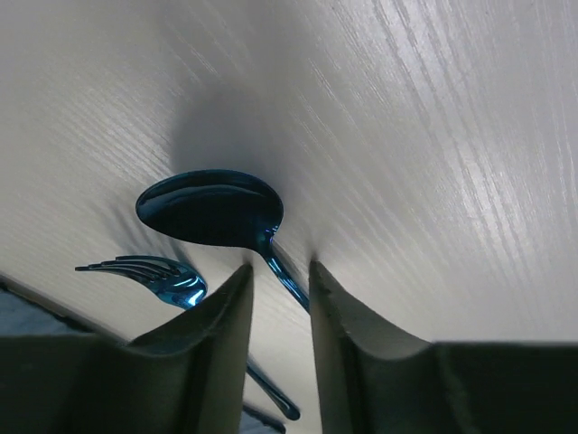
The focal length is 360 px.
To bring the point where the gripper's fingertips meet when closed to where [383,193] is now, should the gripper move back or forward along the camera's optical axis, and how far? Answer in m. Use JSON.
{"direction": "back", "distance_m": 0.026}

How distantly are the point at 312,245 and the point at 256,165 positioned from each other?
0.139ft

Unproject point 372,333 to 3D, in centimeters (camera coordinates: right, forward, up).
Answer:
(1.8, 7.8, -2.5)

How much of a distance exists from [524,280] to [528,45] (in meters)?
0.112

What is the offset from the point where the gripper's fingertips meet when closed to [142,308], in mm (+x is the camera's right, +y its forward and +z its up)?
(-64, 12, -20)

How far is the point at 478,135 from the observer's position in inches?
4.29

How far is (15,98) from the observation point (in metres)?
0.094

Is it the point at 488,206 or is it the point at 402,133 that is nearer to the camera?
the point at 402,133

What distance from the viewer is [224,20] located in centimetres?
8.5

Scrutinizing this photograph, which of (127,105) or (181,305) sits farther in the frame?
(181,305)

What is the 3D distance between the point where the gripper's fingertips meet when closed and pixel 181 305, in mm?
47

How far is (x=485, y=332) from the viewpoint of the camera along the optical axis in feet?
0.631

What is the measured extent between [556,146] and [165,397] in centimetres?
13.1

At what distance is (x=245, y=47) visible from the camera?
3.49 inches

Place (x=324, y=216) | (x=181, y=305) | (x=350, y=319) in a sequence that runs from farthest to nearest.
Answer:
(x=181, y=305) > (x=324, y=216) > (x=350, y=319)

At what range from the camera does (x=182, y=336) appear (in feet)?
0.243

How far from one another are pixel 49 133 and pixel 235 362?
0.084 m

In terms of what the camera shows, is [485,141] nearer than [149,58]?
No

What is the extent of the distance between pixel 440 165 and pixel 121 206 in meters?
0.108

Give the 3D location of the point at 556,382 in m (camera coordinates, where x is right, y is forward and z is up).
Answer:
(0.024, 0.032, -0.015)

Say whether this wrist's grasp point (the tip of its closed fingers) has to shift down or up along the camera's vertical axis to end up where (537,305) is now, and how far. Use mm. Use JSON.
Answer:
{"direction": "down", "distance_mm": 23}

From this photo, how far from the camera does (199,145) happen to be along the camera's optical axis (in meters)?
0.107

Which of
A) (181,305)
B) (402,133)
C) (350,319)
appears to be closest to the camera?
(350,319)

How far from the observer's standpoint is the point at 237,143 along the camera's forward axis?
0.107m

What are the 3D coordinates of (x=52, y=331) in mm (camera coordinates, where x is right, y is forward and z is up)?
(-108, 161, -51)

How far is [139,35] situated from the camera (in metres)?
0.086

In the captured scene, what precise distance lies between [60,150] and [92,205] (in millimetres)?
22
